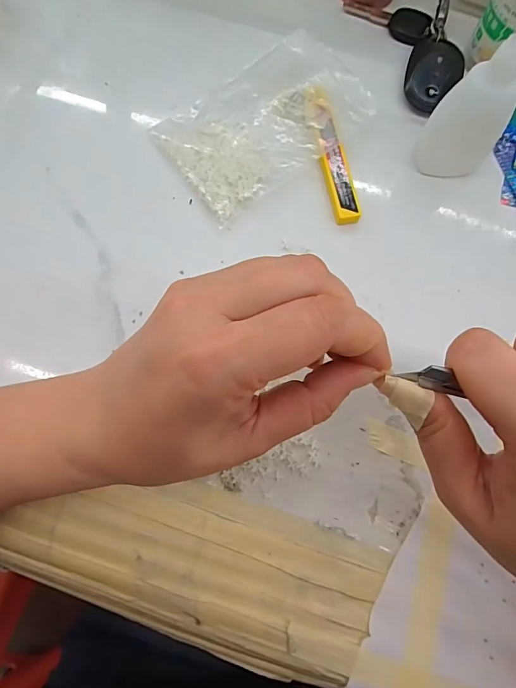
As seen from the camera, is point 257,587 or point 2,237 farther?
point 2,237

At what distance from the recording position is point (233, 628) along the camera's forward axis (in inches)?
7.81

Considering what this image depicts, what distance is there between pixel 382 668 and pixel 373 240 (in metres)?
0.233

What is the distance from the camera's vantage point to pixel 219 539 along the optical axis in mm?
206

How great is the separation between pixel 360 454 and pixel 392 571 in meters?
0.059

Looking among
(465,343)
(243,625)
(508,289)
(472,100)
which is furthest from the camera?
(508,289)

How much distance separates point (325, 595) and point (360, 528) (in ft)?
0.120

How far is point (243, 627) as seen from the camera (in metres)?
0.198

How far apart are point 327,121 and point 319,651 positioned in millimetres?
307

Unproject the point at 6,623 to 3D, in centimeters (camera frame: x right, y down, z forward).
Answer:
(-30.9, 34.4, 49.6)

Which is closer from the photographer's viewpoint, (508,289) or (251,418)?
(251,418)

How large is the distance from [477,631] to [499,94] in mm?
280

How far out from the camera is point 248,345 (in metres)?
0.119

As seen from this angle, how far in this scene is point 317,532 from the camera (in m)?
0.212

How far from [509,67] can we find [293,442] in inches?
8.87

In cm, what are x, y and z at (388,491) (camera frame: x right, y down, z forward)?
(7.1, 8.0, 22.0)

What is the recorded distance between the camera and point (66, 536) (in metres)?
0.206

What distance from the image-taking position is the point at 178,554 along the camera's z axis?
20.3 centimetres

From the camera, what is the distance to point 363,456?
8.82 inches

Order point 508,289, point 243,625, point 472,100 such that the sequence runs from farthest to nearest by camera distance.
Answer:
point 508,289 → point 472,100 → point 243,625

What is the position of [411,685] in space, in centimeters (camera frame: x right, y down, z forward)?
(7.5, 16.6, 19.6)

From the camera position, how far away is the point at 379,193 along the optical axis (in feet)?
0.873

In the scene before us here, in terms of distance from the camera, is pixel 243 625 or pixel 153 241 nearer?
pixel 243 625
